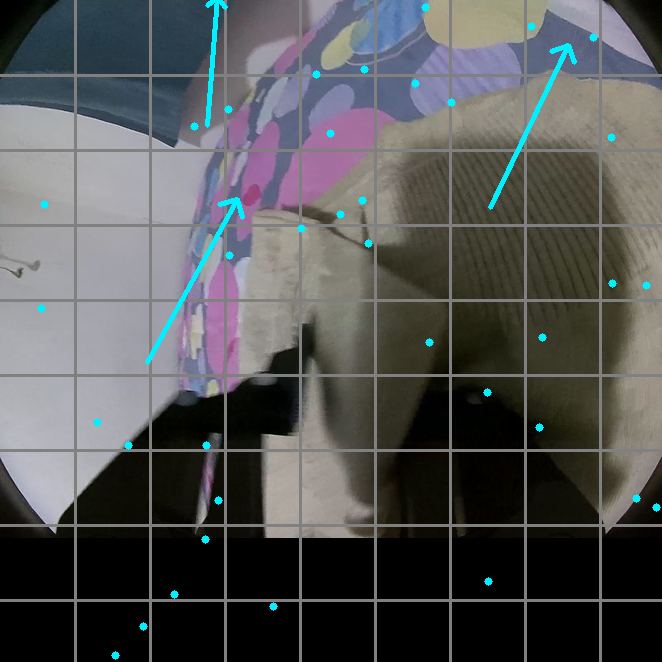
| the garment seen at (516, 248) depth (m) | 0.069 |
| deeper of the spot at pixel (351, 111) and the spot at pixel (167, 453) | spot at pixel (351, 111) |
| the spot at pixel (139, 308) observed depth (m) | 0.817 |
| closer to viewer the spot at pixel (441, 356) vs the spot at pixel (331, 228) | spot at pixel (441, 356) |
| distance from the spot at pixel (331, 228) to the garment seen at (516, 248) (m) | 0.109 |
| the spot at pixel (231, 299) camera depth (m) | 0.308 |
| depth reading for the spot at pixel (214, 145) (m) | 0.609 |
